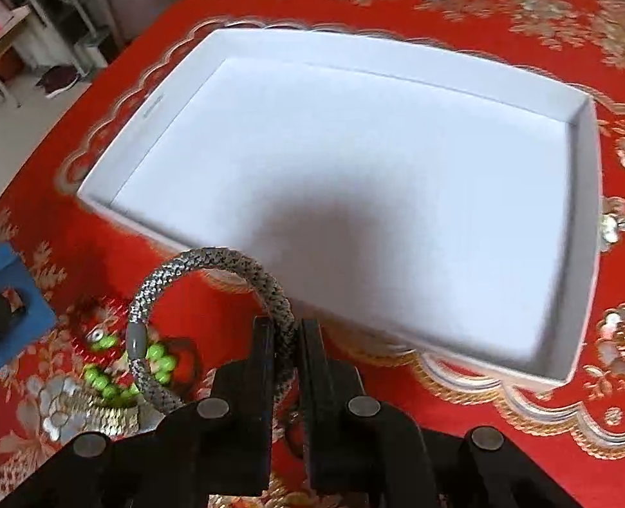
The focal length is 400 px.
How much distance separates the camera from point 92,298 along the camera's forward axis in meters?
0.257

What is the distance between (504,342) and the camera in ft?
0.645

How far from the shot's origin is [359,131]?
278 mm

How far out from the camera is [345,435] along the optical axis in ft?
0.238

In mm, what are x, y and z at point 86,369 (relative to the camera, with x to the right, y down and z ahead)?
(-144, 78, 221)

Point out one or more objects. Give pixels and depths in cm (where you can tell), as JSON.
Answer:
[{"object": "grey woven bracelet", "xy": [210, 261]}, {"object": "green bead bracelet", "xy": [129, 395]}, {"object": "empty white tray", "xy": [118, 185], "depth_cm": 29.4}]

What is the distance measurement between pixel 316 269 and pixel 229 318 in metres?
0.060

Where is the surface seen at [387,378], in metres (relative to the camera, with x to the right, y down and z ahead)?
(0.041, 0.066, 0.202)

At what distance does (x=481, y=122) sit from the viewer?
26.4 cm

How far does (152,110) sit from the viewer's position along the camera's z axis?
0.995 feet

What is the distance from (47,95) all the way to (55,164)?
7.230 feet

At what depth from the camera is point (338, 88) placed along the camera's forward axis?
0.303 metres

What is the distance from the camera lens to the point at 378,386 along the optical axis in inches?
7.93

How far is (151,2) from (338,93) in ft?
2.743

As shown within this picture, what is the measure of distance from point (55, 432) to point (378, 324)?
0.227 metres

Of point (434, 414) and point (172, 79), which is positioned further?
point (172, 79)

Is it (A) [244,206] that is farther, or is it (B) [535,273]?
(A) [244,206]

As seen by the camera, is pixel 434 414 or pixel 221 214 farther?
pixel 221 214
